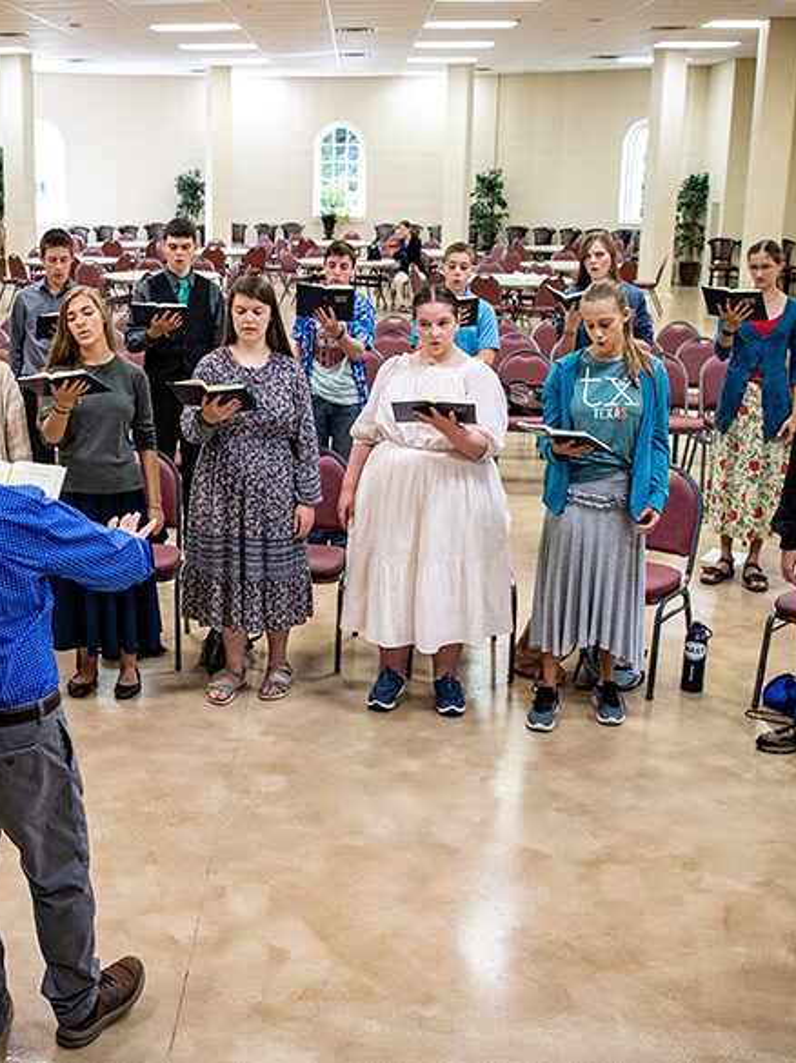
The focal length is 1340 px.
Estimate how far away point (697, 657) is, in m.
5.527
